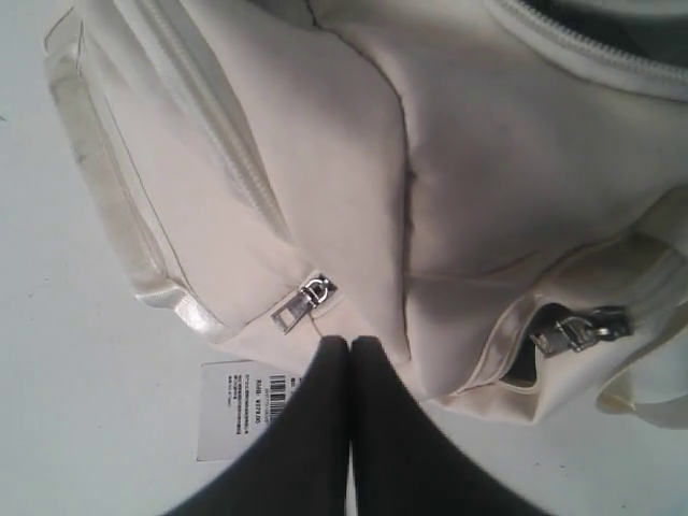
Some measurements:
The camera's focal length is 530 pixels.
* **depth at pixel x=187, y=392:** 11.2 in.
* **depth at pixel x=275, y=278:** 9.1 in.
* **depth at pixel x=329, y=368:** 3.9 in.
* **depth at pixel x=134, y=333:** 11.5 in.
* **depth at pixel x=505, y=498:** 2.5 in.
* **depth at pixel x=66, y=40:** 11.5 in.
